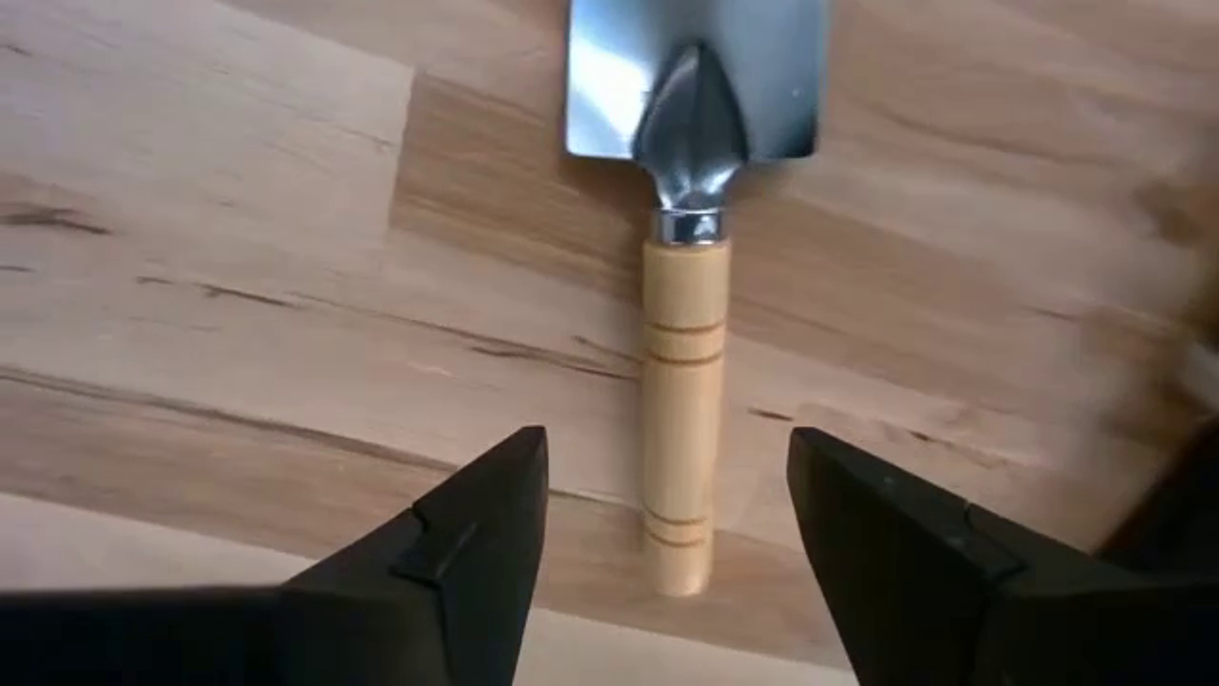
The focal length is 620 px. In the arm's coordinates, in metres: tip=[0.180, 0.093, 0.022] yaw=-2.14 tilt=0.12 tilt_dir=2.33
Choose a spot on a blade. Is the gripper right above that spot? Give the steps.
Blade: at (692, 149)
Where the gripper would land: (672, 372)
Error right in the picture ~ 0.002 m
Error up in the picture ~ 0.045 m
Picture right, in the arm's axes = (cos(yaw), sin(yaw)) = (cos(-2.14), sin(-2.14)) = (-0.539, -0.842)
Picture up, in the arm's axes = (-sin(yaw), cos(yaw)) = (0.842, -0.539)
Move = error right * picture right + error up * picture up = 0.002 * (-0.539, -0.842) + 0.045 * (0.842, -0.539) = (0.037, -0.026) m
New position = tip + move = (0.180, 0.093) + (0.037, -0.026) = (0.217, 0.067) m
Length of the move = sqrt(0.037**2 + (-0.026)**2) = 0.045 m
Lined up (within 0.02 m)? 0.045 >= 0.02, so no
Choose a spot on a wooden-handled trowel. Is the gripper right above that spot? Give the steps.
Wooden-handled trowel: at (692, 69)
Where the gripper would land: (672, 372)
Error right in the picture ~ 0.001 m
Error up in the picture ~ 0.059 m
Picture right, in the arm's axes = (cos(yaw), sin(yaw)) = (cos(-2.14), sin(-2.14)) = (-0.539, -0.842)
Picture up, in the arm's axes = (-sin(yaw), cos(yaw)) = (0.842, -0.539)
Move = error right * picture right + error up * picture up = 0.001 * (-0.539, -0.842) + 0.059 * (0.842, -0.539) = (0.049, -0.033) m
New position = tip + move = (0.180, 0.093) + (0.049, -0.033) = (0.229, 0.060) m
Length of the move = sqrt(0.049**2 + (-0.033)**2) = 0.059 m
Lined up (within 0.02 m)? 0.059 >= 0.02, so no
